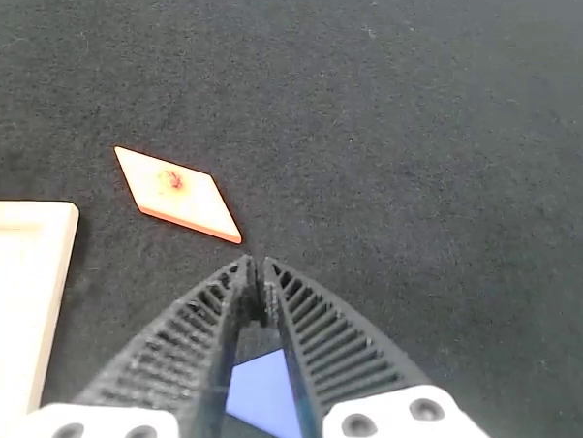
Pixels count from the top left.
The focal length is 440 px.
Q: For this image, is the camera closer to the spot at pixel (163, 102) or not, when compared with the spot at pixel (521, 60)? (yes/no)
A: yes
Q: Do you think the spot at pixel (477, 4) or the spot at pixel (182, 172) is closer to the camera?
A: the spot at pixel (182, 172)
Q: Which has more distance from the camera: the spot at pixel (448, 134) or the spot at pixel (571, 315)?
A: the spot at pixel (448, 134)
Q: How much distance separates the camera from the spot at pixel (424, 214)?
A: 212mm
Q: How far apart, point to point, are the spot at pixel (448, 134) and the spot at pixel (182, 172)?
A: 142mm
